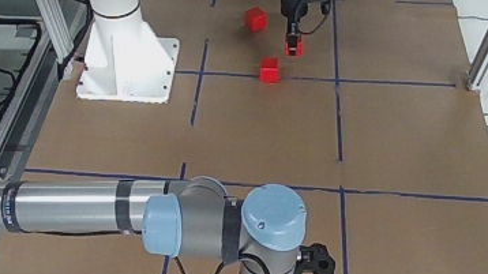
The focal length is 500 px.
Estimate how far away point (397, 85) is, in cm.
145.5
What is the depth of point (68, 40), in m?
1.412
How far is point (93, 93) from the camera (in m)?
1.417
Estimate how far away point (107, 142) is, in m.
1.326
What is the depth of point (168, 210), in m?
0.594
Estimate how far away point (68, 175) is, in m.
1.263
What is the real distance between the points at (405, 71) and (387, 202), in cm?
49.1
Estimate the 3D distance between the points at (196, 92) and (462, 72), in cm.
77.7
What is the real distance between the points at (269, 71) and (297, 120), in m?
0.176
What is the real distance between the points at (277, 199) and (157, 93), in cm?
92.4
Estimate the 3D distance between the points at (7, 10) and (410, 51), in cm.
257.1
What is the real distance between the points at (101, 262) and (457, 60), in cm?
117.7
